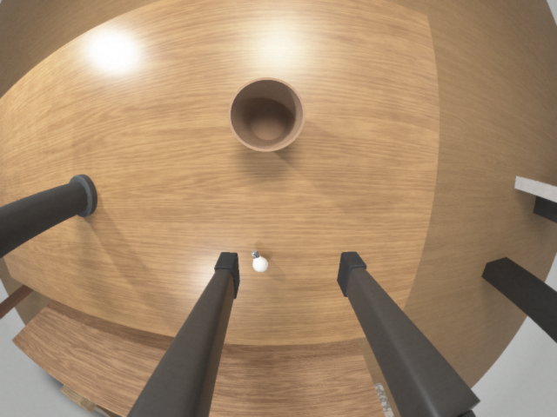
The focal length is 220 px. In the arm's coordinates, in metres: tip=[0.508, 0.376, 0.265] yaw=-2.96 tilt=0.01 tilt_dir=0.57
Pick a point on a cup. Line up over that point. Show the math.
Cup: pixel (266, 114)
Going straight down, the gripper lands at: (279, 187)
Gap right in the image ≈ -0.021 m
Gap up in the image ≈ 0.113 m
Image right, in the arm's axes = (cos(yaw), sin(yaw)) = (cos(-2.96), sin(-2.96)) = (-0.984, -0.181)
Image up, in the arm's axes = (-sin(yaw), cos(yaw)) = (0.181, -0.984)
Move = gap right * image right + gap up * image up = -0.021 * (-0.984, -0.181) + 0.113 * (0.181, -0.984) = (0.041, -0.107) m
New position = tip + move = (0.508, 0.376) + (0.041, -0.107) = (0.549, 0.269) m
Length of the move = sqrt(0.041^2 + (-0.107)^2) = 0.115 m
Lined up before moving (within 0.02 m)? 0.115 >= 0.02, so no
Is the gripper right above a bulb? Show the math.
Bulb: pixel (258, 261)
Going straight down, the gripper lands at: (279, 187)
Gap right in the image ≈ -0.031 m
Gap up in the image ≈ -0.121 m
Image right, in the arm's axes = (cos(yaw), sin(yaw)) = (cos(-2.96), sin(-2.96)) = (-0.984, -0.181)
Image up, in the arm's axes = (-sin(yaw), cos(yaw)) = (0.181, -0.984)
Move = gap right * image right + gap up * image up = -0.031 * (-0.984, -0.181) + (-0.121) * (0.181, -0.984) = (0.009, 0.125) m
New position = tip + move = (0.508, 0.376) + (0.009, 0.125) = (0.517, 0.501) m
Length of the move = sqrt(0.009^2 + 0.125^2) = 0.125 m
Lined up (within 0.02 m)? 0.125 >= 0.02, so no
